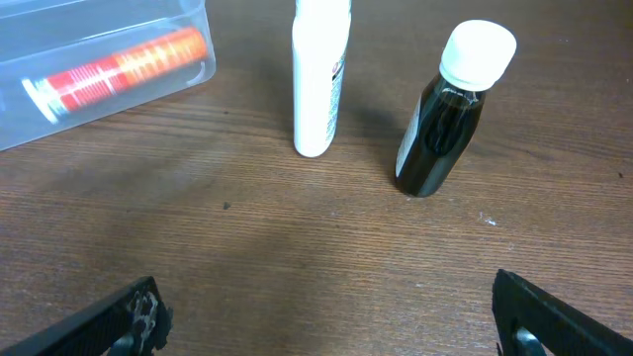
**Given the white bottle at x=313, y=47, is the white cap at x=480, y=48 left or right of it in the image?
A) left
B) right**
B) right

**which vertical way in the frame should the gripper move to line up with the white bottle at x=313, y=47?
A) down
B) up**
B) up

